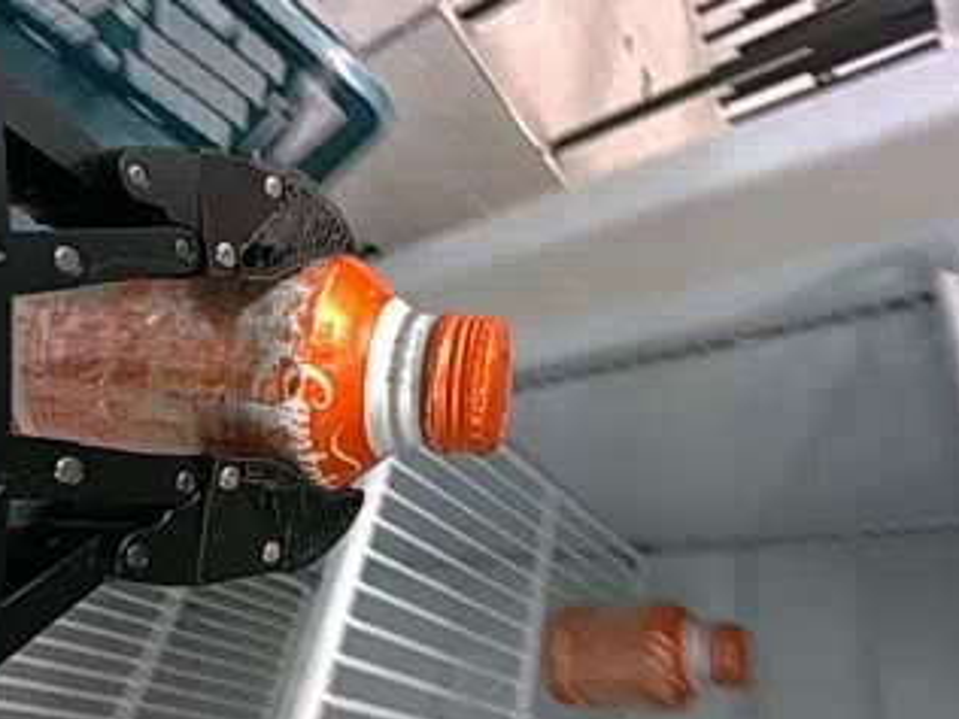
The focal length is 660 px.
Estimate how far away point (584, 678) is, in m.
0.414
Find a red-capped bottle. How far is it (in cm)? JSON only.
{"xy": [635, 659], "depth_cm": 39.8}
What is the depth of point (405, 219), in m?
1.346
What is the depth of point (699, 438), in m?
0.430
